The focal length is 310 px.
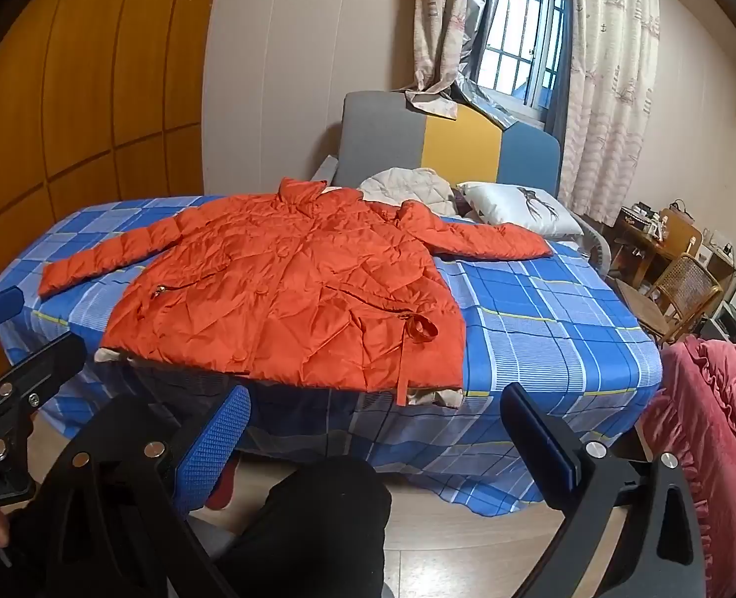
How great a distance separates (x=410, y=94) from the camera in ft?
3.96

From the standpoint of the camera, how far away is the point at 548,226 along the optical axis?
1.08 meters

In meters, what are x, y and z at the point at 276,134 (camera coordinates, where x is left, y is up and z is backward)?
(0.551, 0.977, -1.574)

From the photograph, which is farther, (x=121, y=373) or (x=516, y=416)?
(x=121, y=373)

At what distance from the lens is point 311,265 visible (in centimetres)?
44.7

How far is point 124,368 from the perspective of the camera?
331 millimetres

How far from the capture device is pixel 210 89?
4.496ft

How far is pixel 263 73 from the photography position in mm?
1340

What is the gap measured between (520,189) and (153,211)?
1.38 m

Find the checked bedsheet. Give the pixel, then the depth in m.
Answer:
(550,326), 0.480 m

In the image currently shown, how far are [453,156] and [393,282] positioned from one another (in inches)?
44.64

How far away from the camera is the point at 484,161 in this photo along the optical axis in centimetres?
131.6

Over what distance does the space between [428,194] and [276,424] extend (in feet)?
3.59

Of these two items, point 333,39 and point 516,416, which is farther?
point 333,39

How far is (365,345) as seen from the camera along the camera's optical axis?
349 millimetres

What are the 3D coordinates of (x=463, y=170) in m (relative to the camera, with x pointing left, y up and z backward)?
(-0.460, 0.625, -1.336)

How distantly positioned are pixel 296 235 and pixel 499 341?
1.302 ft

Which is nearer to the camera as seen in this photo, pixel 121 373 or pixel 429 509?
pixel 121 373
